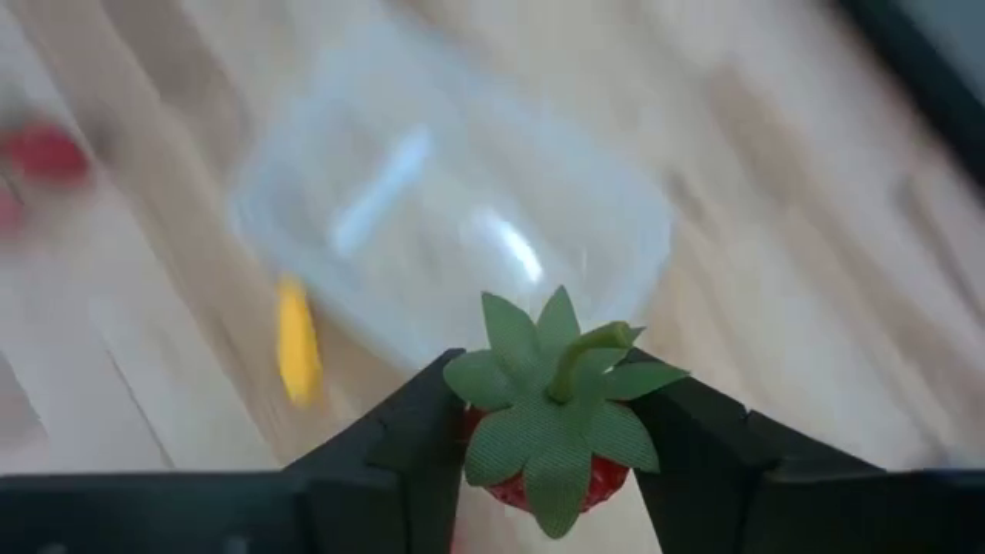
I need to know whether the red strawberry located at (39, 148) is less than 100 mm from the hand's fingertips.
No.
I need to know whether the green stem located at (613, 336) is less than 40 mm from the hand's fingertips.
Yes.
